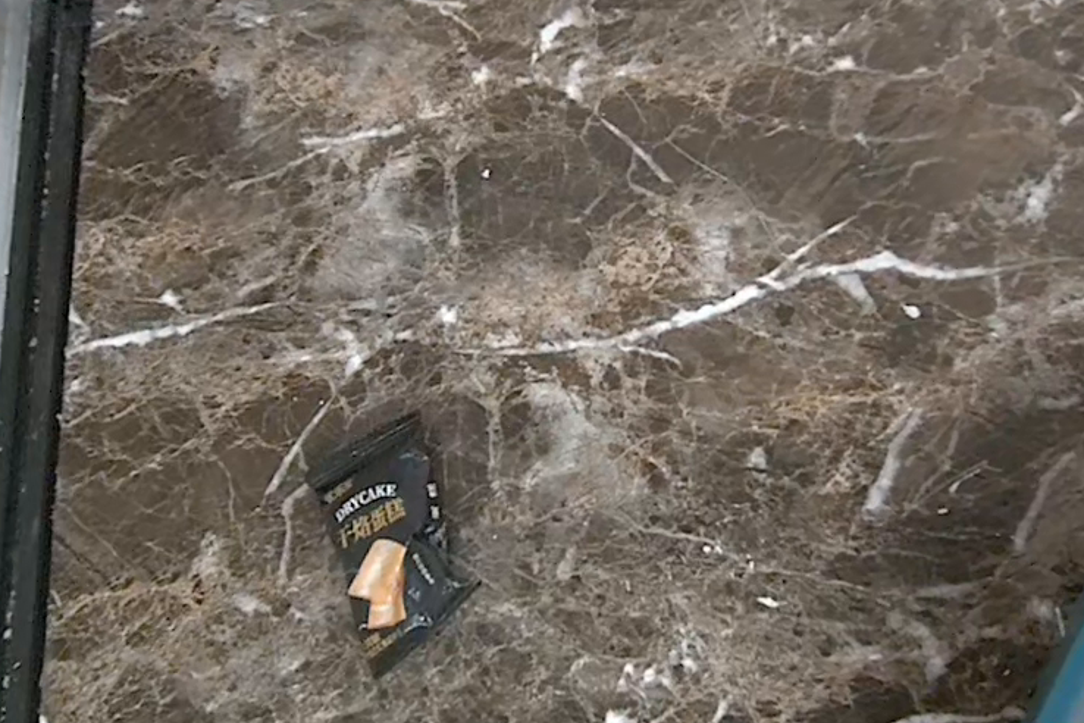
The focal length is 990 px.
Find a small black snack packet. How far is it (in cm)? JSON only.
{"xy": [378, 491], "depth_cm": 37.5}
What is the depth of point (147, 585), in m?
0.40
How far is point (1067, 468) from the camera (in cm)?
36.8
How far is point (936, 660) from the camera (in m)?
0.35
